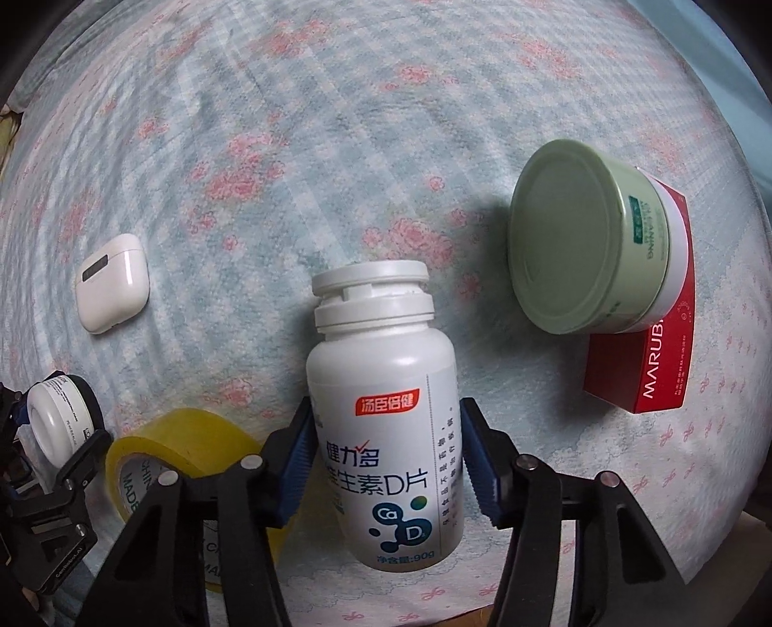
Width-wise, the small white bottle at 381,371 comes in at 1.7 inches.
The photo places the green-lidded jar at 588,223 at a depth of 2.6 inches.
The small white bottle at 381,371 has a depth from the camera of 2.9 inches.
